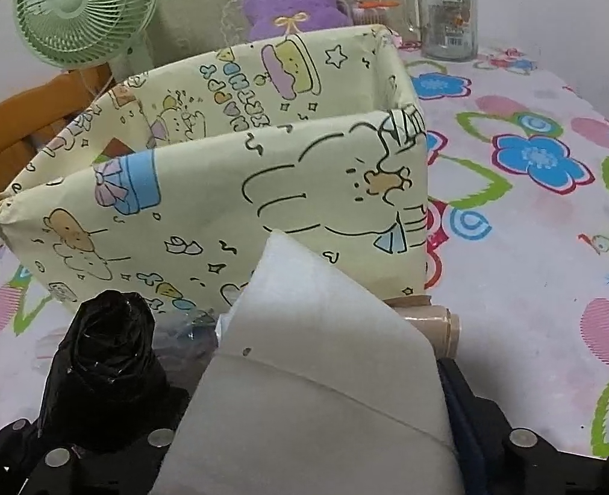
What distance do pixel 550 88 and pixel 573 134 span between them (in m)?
0.120

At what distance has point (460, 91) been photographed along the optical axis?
334 mm

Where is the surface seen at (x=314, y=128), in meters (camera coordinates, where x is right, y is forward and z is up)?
(0.002, 0.098, 0.032)

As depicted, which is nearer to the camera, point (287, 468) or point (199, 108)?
point (287, 468)

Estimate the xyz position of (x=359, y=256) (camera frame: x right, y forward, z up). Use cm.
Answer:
(1.9, 12.7, -0.3)

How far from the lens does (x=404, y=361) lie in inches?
3.63

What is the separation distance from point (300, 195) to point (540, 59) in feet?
2.142

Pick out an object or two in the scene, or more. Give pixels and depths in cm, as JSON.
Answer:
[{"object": "beige roll", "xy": [435, 325], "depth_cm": 12.2}, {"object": "folded white cloth", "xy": [321, 401], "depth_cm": 7.6}, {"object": "flowered cloth", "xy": [556, 280], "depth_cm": 15.4}]

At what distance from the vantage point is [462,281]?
6.60 inches

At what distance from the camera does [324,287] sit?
0.099 meters

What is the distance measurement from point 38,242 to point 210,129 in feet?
0.491

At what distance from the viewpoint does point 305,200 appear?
0.364 feet

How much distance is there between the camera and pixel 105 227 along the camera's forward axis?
124 mm

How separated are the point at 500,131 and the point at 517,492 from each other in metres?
0.283

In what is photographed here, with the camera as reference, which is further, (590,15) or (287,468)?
(590,15)

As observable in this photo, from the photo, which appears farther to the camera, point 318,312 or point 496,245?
point 496,245

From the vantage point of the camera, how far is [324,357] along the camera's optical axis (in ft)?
0.278

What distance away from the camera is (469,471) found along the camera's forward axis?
69mm
